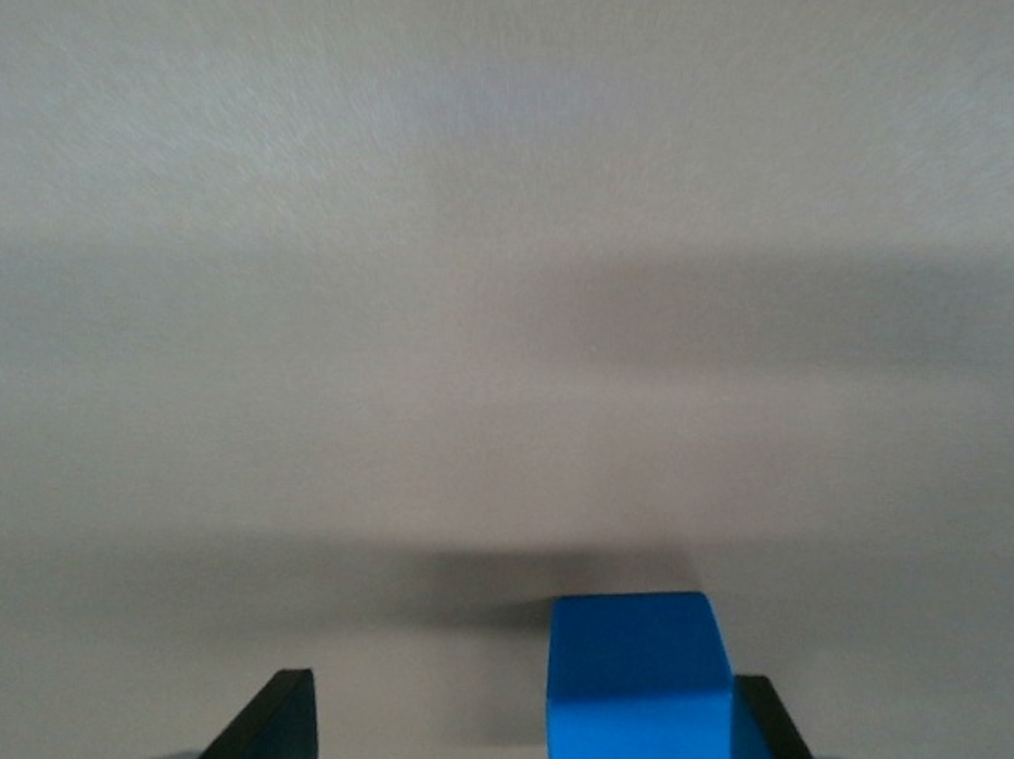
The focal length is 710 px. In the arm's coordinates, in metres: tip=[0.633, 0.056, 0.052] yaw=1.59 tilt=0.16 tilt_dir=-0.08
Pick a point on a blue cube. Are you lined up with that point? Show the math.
Blue cube: pixel (637, 717)
Where the gripper would land: (543, 579)
Error right in the image ~ 0.026 m
Error up in the image ~ -0.013 m
Image right, in the arm's axes = (cos(yaw), sin(yaw)) = (cos(1.59), sin(1.59)) = (-0.019, 1.000)
Image up, in the arm's axes = (-sin(yaw), cos(yaw)) = (-1.000, -0.019)
Move = error right * image right + error up * image up = 0.026 * (-0.019, 1.000) + (-0.013) * (-1.000, -0.019) = (0.013, 0.026) m
New position = tip + move = (0.633, 0.056) + (0.013, 0.026) = (0.646, 0.082) m
Length of the move = sqrt(0.013**2 + 0.026**2) = 0.029 m
Lined up (within 0.02 m)? 0.029 >= 0.02, so no
